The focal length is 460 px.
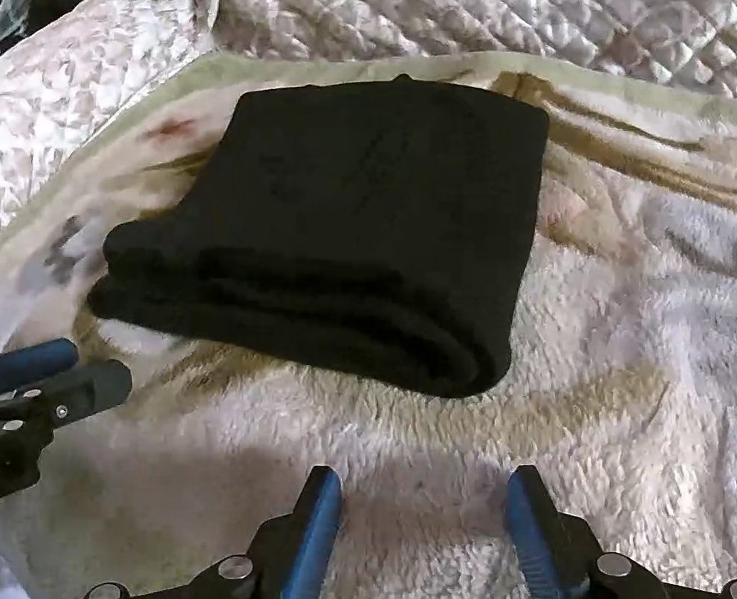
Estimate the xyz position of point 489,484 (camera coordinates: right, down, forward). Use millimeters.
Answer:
(33, 50, 114)

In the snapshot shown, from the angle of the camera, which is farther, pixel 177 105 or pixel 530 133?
pixel 177 105

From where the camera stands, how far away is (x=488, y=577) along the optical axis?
0.317 ft

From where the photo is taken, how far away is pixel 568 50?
1.175 feet

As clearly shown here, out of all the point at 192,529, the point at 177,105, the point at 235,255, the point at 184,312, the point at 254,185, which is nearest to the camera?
the point at 192,529

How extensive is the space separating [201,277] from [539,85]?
10.95 inches

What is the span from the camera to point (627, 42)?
32.3 cm

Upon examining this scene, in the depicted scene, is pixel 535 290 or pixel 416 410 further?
pixel 535 290

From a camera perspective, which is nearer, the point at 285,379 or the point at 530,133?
the point at 285,379

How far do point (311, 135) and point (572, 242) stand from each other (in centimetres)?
13.6

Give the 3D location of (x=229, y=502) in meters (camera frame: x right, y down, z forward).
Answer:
(-0.043, 0.060, 0.124)

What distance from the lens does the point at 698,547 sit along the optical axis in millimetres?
83

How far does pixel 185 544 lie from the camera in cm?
11.8

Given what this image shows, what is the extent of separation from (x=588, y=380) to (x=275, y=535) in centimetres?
10.3

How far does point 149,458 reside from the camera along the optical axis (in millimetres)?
142

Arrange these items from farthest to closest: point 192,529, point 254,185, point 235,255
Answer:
point 254,185 > point 235,255 > point 192,529

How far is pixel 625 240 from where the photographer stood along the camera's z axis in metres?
0.17

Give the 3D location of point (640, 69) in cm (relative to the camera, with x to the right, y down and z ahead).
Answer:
(24.3, -22.8, 33.6)

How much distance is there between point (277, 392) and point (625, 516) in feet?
0.38

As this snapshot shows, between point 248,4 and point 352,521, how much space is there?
56.0 centimetres

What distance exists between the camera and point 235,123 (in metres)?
0.26

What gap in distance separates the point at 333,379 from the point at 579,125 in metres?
0.23

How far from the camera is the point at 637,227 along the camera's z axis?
17.8 cm
